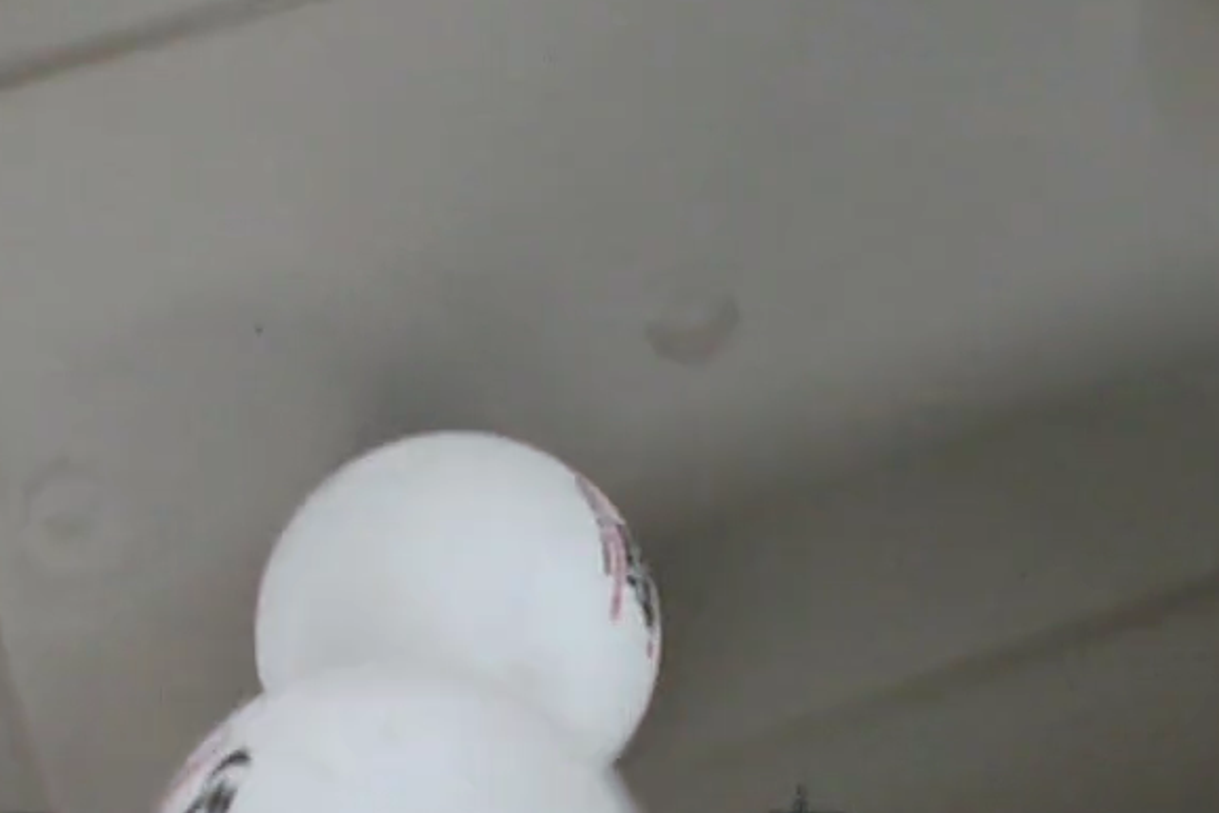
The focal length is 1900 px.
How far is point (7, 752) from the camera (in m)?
0.205
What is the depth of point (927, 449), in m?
0.217
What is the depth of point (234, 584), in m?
0.210
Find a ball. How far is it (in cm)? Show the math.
Position in the image: (451, 557)
Endpoints: (279, 540), (658, 620)
Size in pixels = sqrt((658 - 279)^2 + (620 - 540)^2) = 387 px
Real size: about 3.7 cm
Depth = focal length * real size / size in pixels = 1900 * 3.7 / 387 = 18.2 cm
